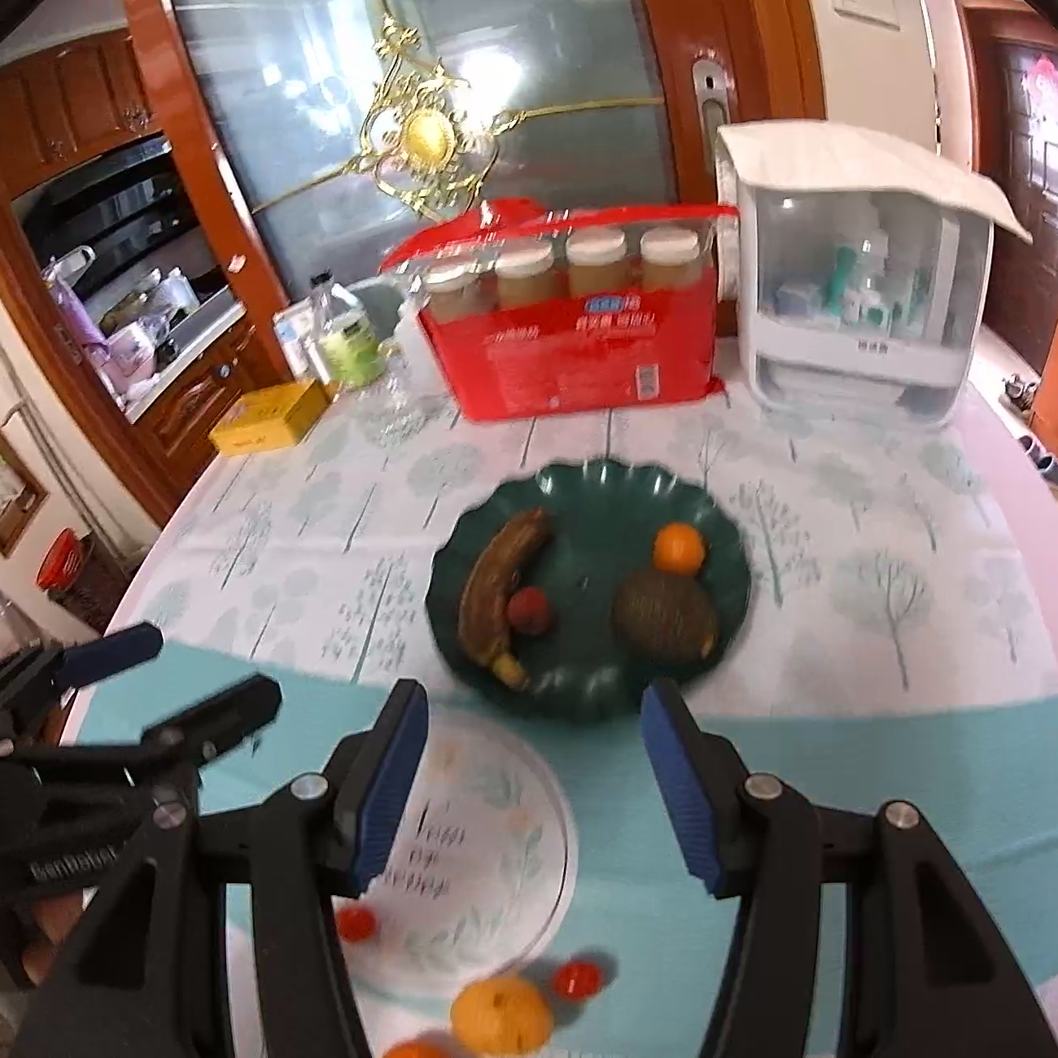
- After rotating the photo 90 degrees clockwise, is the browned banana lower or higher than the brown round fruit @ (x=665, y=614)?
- Higher.
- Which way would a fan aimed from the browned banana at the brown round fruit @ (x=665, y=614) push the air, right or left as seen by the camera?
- Right.
